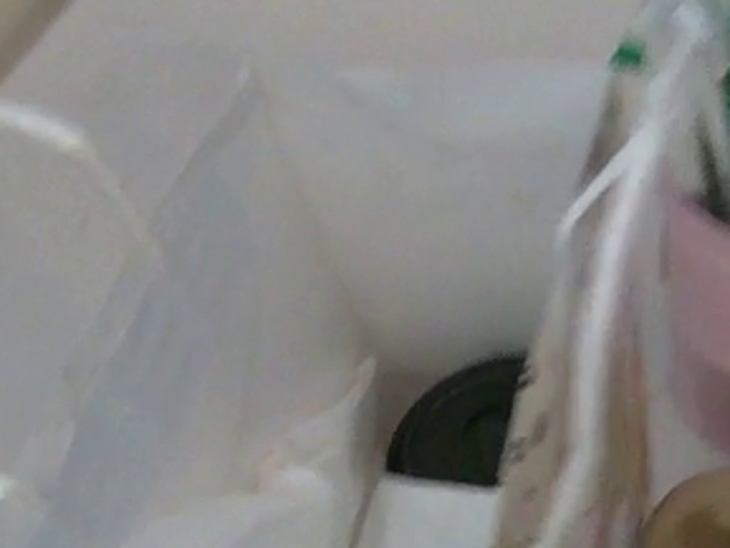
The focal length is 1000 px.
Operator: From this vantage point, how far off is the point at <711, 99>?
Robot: 0.346 m.
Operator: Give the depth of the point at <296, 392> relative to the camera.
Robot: 0.349 m.
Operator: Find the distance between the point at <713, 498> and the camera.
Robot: 0.382 m.
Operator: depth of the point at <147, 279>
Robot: 0.270 m.
